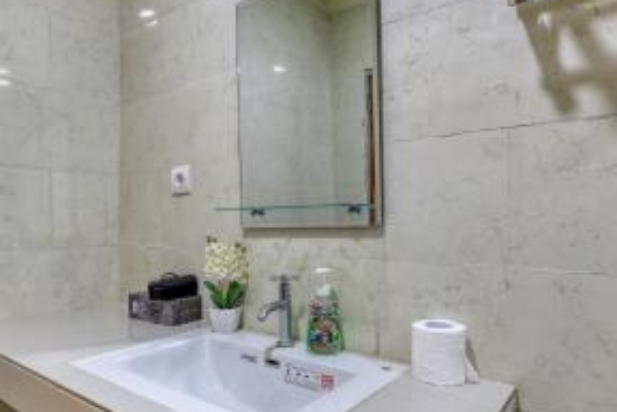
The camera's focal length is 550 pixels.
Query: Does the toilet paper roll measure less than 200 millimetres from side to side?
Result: yes
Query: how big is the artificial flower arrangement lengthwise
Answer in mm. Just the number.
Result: 211
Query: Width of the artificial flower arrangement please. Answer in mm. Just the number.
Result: 95
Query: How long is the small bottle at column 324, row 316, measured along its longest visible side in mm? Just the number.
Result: 174
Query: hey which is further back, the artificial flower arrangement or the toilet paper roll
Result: artificial flower arrangement
